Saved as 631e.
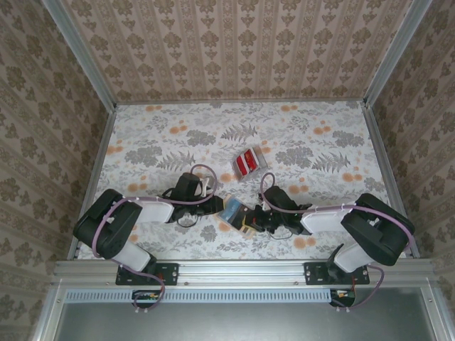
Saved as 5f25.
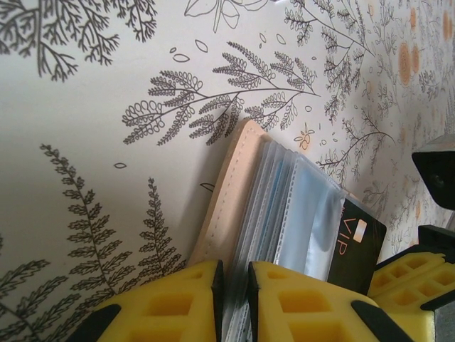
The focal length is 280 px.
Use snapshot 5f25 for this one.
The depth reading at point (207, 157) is 9.7 cm.
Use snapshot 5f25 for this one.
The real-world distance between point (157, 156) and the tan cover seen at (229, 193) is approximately 2.9 cm.
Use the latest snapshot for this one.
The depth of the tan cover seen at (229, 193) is 9.9 cm.
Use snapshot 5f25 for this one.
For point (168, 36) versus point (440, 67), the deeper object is point (440, 67).
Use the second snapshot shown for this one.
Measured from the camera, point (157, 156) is 8.4 cm away.
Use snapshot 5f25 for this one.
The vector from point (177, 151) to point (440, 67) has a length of 43.9 cm.
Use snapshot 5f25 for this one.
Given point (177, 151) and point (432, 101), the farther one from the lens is point (432, 101).
